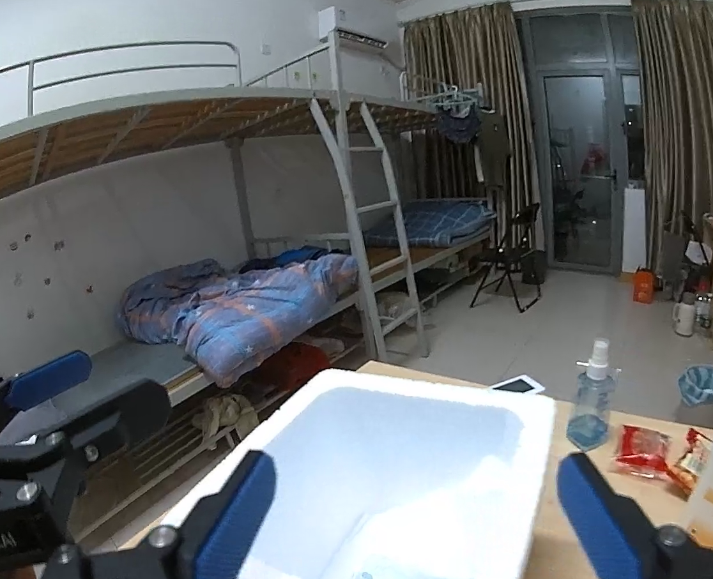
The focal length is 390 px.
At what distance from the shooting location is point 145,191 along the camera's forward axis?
2.05 meters

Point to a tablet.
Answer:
(518, 385)

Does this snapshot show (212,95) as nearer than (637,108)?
Yes

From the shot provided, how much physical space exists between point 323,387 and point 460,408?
0.10 metres

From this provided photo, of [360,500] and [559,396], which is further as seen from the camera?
[559,396]

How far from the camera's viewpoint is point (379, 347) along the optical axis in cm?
190.8

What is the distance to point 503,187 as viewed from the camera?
336.6 centimetres

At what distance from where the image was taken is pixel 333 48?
1752mm

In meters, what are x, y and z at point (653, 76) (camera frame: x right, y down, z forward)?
(2.353, -1.964, 2.250)

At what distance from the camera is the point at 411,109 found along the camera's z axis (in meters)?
2.37

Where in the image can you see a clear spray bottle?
(592, 405)

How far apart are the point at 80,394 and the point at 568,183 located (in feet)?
12.85

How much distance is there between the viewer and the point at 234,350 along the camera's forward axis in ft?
4.30

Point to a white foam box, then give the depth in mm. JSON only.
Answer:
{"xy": [407, 385], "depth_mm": 260}

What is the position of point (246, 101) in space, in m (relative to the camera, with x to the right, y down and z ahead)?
(-0.508, -0.843, 1.556)

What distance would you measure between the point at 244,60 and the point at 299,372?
7.313 feet

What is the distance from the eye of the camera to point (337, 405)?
27.4cm

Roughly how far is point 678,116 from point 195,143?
11.840ft

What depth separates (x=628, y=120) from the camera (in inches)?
103.89

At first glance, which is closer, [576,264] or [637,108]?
[637,108]
